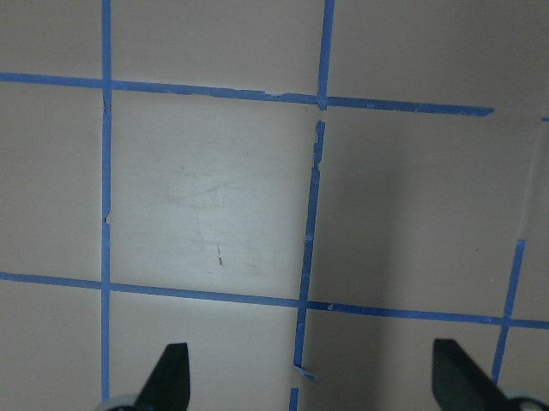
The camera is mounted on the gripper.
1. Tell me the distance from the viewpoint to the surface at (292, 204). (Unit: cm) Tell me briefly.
The depth of the surface at (292, 204) is 45.5 cm.
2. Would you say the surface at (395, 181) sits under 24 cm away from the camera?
No
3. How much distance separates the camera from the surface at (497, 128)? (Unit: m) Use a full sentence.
Looking through the camera, the surface at (497, 128) is about 0.431 m away.
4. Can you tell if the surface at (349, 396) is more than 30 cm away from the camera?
Yes
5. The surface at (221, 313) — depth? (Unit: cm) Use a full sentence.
The surface at (221, 313) has a depth from the camera of 48.3 cm.
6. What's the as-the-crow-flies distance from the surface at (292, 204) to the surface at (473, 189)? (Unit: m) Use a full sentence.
The actual distance between the surface at (292, 204) and the surface at (473, 189) is close to 0.202 m.
